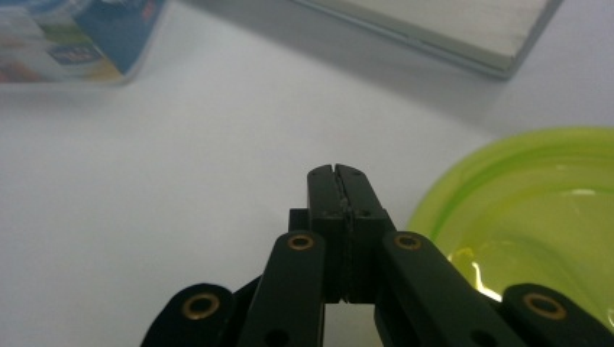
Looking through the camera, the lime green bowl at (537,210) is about 5.1 in away.
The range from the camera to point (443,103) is 7.2 in.
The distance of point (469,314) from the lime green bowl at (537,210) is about 4.2 in.
